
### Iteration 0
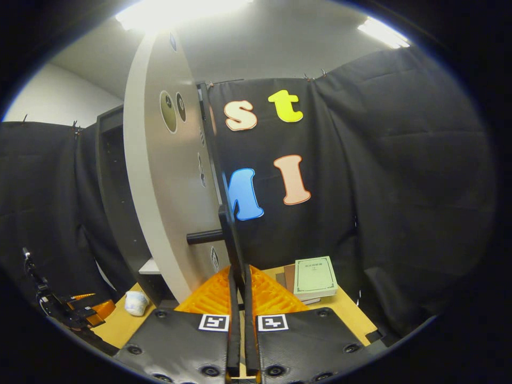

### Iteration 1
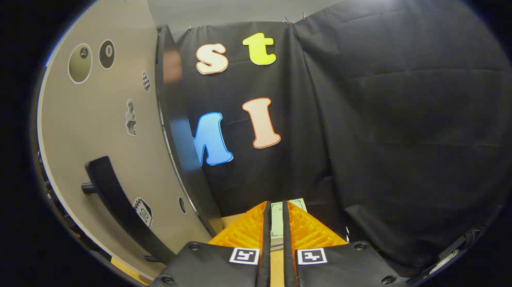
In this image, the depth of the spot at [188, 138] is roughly 0.574 meters.
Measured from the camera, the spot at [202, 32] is 0.770 meters away.
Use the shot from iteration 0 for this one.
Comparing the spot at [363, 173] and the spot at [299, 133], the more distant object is the spot at [299, 133].
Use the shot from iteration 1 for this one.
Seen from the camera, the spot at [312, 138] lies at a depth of 0.922 meters.
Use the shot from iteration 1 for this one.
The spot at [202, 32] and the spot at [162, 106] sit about 0.822 meters from each other.
